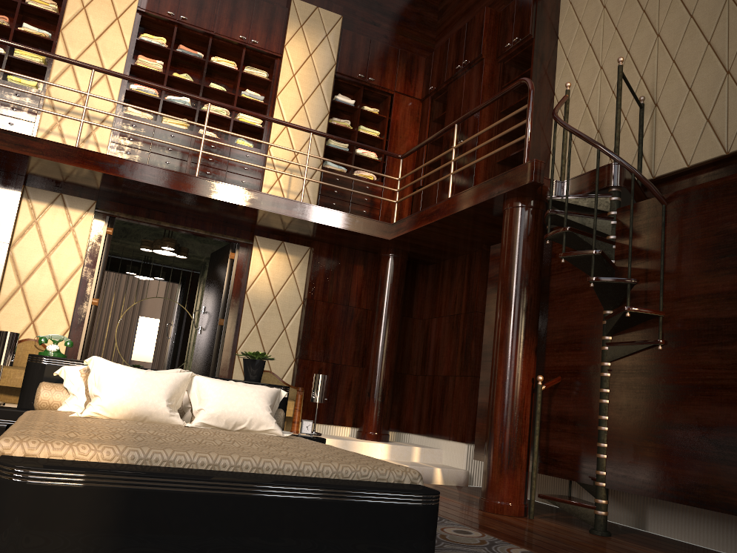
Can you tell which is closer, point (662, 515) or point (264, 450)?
point (264, 450)

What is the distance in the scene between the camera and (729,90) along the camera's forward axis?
4391 millimetres

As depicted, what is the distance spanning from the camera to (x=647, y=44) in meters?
5.17

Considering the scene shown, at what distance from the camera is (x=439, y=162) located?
24.0ft

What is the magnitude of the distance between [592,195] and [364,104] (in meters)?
3.96

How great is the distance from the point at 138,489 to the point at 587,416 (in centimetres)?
318

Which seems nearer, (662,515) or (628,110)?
(662,515)

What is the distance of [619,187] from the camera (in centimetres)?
435

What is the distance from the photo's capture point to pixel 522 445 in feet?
14.5

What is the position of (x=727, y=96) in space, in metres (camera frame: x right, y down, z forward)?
(2.41, -1.21, 4.40)

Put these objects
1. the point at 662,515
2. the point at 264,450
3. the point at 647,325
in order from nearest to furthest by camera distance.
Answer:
the point at 264,450 < the point at 647,325 < the point at 662,515

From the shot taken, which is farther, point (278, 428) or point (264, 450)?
point (278, 428)

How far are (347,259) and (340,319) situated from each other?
64 centimetres

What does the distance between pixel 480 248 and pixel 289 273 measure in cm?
193

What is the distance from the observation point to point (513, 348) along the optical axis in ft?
14.9

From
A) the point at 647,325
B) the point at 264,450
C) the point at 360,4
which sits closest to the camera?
the point at 264,450

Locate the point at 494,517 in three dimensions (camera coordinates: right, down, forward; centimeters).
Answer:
(80, 153, 417)

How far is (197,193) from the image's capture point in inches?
224

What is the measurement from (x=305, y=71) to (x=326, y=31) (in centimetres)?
57

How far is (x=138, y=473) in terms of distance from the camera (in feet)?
6.16

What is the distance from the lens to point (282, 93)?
22.8 ft

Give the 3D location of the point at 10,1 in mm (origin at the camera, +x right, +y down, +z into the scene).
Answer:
(-3326, -2558, 6112)

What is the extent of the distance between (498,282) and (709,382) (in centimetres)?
164
